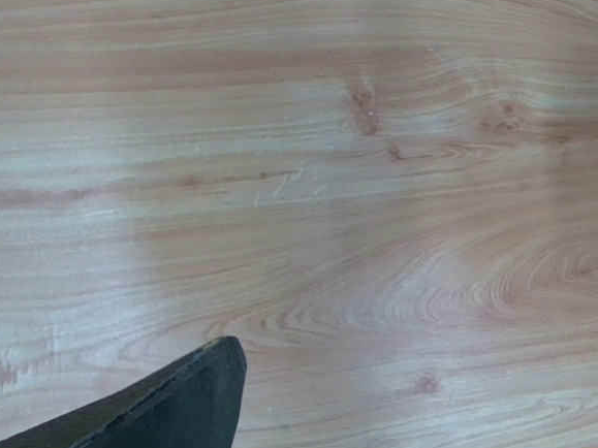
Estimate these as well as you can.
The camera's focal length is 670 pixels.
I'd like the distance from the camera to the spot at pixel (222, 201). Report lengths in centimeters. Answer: It's about 37.7 centimeters away.
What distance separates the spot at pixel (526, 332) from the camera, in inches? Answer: Close to 16.2 inches.
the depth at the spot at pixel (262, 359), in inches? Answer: Its depth is about 15.1 inches.
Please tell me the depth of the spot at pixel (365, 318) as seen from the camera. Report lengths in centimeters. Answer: Around 39.3 centimeters.
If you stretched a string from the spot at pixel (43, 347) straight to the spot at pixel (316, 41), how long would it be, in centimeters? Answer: Straight line: 21.4 centimeters.
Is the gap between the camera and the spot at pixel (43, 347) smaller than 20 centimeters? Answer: no
